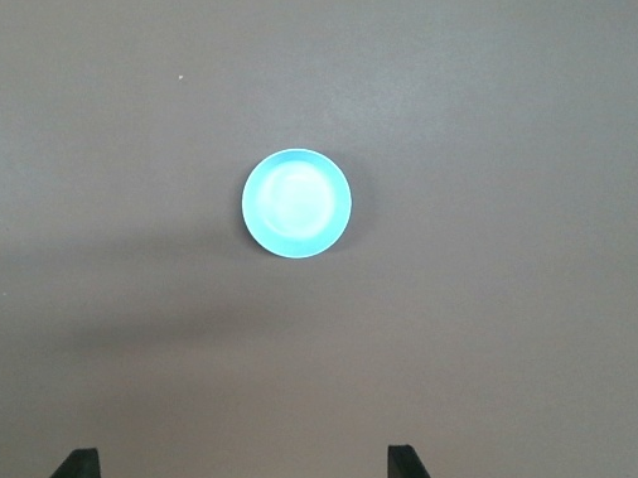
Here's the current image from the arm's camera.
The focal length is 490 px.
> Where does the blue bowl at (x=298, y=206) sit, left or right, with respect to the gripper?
right
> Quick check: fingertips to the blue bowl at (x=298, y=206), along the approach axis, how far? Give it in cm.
41.6
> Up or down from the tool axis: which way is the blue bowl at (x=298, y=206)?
up
